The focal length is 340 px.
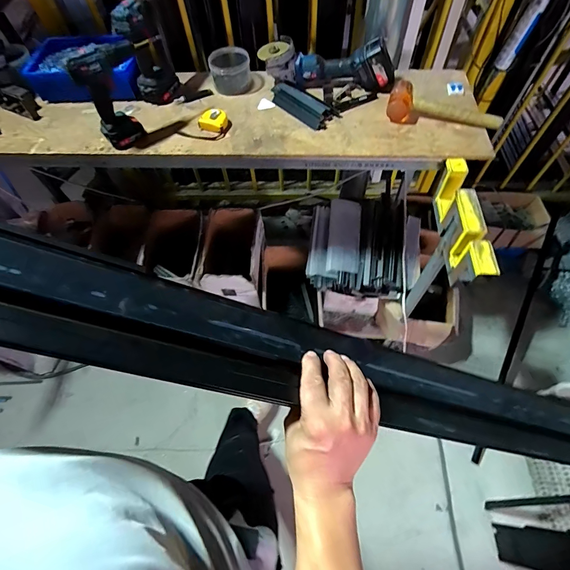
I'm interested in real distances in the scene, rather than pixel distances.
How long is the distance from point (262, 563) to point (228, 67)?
1136 mm

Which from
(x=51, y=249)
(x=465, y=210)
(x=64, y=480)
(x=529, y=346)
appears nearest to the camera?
(x=64, y=480)

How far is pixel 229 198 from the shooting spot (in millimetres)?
1886

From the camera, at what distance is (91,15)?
4.314 ft

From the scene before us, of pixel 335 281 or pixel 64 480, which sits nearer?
pixel 64 480

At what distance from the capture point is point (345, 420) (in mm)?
338

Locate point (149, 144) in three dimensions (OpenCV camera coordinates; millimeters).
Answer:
(-368, -384, 927)

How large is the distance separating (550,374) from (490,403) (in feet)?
4.374

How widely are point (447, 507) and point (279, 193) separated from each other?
61.84 inches

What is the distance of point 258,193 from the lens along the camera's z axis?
1836 mm

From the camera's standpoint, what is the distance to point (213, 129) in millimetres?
925

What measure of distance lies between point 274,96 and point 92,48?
45.7 centimetres

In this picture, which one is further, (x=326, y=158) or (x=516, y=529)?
(x=516, y=529)

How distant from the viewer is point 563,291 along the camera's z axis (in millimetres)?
1662

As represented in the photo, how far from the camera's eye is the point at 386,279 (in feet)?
3.836

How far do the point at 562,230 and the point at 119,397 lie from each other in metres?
2.462

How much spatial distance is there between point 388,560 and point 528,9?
6.076 ft

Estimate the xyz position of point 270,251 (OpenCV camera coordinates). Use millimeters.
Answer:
(-60, -138, 1399)

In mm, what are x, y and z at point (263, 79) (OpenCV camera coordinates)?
(-65, -622, 1030)

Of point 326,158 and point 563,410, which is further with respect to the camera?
point 326,158

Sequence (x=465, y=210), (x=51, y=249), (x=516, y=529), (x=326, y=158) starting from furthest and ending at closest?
(x=516, y=529)
(x=326, y=158)
(x=465, y=210)
(x=51, y=249)

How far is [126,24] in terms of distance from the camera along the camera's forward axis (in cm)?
85.1

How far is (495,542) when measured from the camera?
1204 mm
